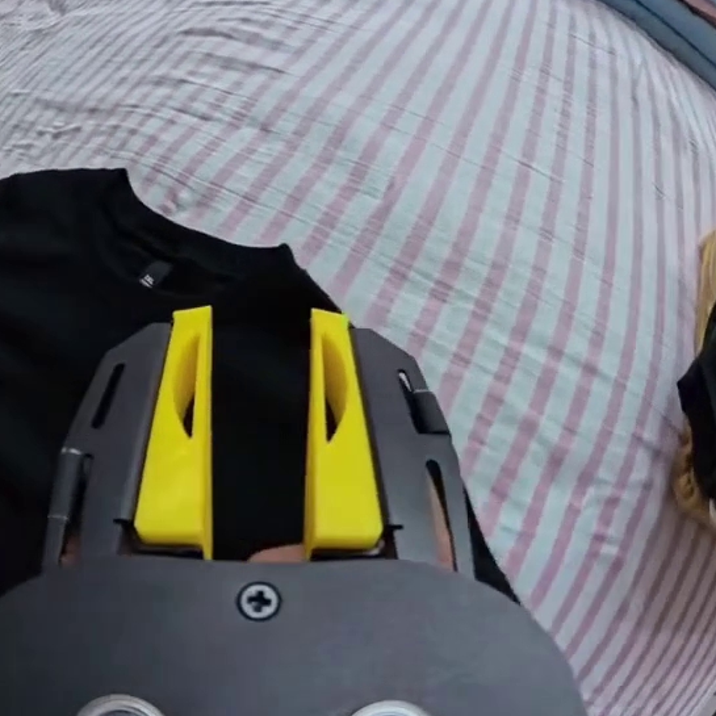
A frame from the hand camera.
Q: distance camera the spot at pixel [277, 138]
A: Roughly 34.4 cm.
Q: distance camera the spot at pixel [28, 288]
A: Roughly 26.5 cm.
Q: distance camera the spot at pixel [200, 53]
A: Roughly 37.1 cm.
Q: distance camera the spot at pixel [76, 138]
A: Roughly 33.4 cm.
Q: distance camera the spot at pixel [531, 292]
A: Roughly 33.3 cm.
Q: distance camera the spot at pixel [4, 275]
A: Roughly 26.1 cm.
